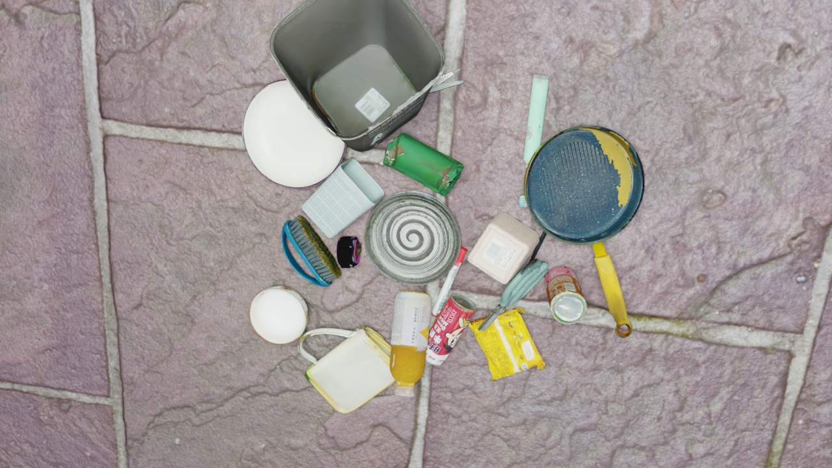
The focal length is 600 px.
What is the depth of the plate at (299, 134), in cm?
106.3
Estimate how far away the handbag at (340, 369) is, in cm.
114.8
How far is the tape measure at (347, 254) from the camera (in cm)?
109.6
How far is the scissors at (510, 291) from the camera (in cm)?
103.2
